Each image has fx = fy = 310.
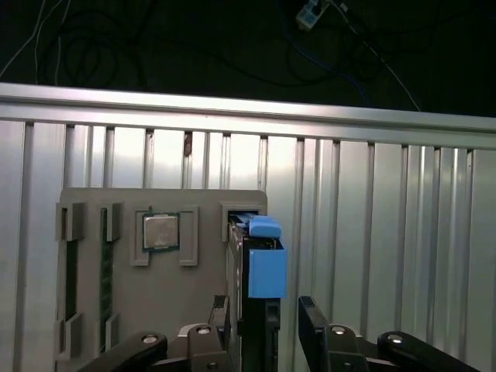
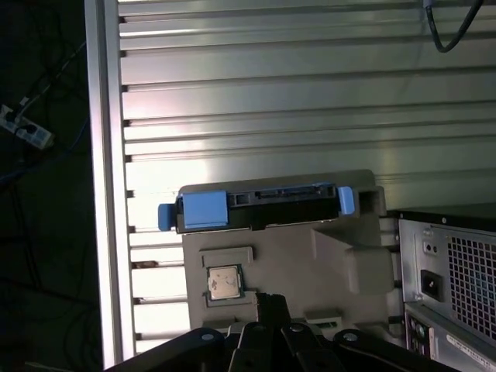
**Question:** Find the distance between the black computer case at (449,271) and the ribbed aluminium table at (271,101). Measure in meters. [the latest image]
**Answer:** 0.246

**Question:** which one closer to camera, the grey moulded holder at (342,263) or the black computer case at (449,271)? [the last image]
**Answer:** grey moulded holder

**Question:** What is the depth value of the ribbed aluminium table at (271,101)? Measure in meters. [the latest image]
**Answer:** 0.347

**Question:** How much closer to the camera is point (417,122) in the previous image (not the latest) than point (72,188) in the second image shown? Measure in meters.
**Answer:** 0.797

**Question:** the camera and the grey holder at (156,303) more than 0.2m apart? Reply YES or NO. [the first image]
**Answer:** YES

